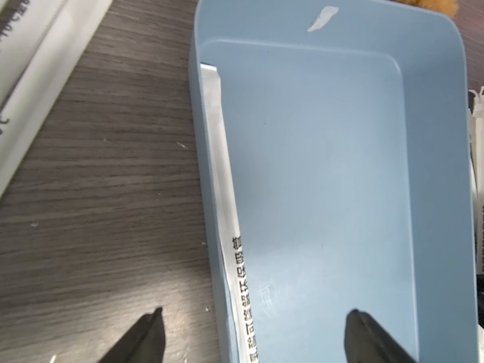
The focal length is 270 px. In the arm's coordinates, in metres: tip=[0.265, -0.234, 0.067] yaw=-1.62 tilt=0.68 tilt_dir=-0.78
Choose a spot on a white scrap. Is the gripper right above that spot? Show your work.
White scrap: at (321, 17)
Going straight down, the gripper lands at: (202, 283)
Error right in the picture ≈ 0.056 m
Error up in the picture ≈ 0.132 m
Picture right, in the arm's axes = (cos(yaw), sin(yaw)) = (cos(-1.62), sin(-1.62)) = (-0.049, -0.999)
Picture up, in the arm's axes = (-sin(yaw), cos(yaw)) = (0.999, -0.049)
Move = error right × picture right + error up × picture up = 0.056 × (-0.049, -0.999) + 0.132 × (0.999, -0.049) = (0.129, -0.062) m
Target = tip + move = (0.265, -0.234) + (0.129, -0.062) = (0.394, -0.296) m
Length of the move = √(0.129² + (-0.062)²) = 0.143 m
Lined up (within 0.02 m)? 0.143 ≥ 0.02, so no
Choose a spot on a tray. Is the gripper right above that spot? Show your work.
Tray: at (316, 175)
Going straight down, the gripper lands at: (202, 283)
Error right in the picture ≈ 0.070 m
Error up in the picture ≈ 0.054 m
Picture right, in the arm's axes = (cos(yaw), sin(yaw)) = (cos(-1.62), sin(-1.62)) = (-0.049, -0.999)
Picture up, in the arm's axes = (-sin(yaw), cos(yaw)) = (0.999, -0.049)
Move = error right × picture right + error up × picture up = 0.070 × (-0.049, -0.999) + 0.054 × (0.999, -0.049) = (0.051, -0.073) m
Target = tip + move = (0.265, -0.234) + (0.051, -0.073) = (0.316, -0.307) m
Length of the move = √(0.051² + (-0.073)²) = 0.089 m
Lined up (within 0.02 m)? 0.089 ≥ 0.02, so no
